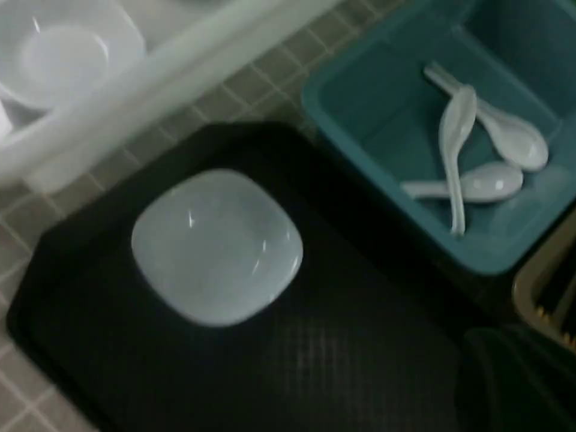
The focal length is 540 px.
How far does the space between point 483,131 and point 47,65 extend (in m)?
0.421

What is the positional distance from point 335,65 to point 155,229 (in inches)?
8.00

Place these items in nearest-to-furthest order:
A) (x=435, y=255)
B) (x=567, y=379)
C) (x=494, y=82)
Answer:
1. (x=567, y=379)
2. (x=435, y=255)
3. (x=494, y=82)

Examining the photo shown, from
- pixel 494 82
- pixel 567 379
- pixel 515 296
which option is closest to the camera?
pixel 567 379

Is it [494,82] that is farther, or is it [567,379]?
[494,82]

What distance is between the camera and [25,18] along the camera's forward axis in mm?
481

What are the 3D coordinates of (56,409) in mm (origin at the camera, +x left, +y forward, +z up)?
(172, 409, -144)

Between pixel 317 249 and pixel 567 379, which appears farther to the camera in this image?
pixel 317 249

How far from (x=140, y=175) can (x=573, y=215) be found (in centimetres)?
36.5

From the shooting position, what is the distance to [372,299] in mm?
481

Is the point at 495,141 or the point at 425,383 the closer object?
the point at 425,383

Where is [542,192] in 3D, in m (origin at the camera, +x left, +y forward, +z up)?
(-0.225, 0.480, 0.020)

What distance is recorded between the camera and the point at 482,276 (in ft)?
1.679

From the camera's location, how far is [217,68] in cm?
47.8

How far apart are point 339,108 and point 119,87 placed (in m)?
0.214

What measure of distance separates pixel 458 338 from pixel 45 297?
350 millimetres

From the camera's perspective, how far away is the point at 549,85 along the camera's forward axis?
0.566 meters

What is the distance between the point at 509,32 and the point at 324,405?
41.6cm

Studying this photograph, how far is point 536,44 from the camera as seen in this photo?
1.810ft

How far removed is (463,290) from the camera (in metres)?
0.502

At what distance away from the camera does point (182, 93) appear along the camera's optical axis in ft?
1.523

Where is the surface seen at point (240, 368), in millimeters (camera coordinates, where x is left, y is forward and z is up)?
(39, 442, -124)

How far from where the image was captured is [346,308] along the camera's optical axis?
474 millimetres
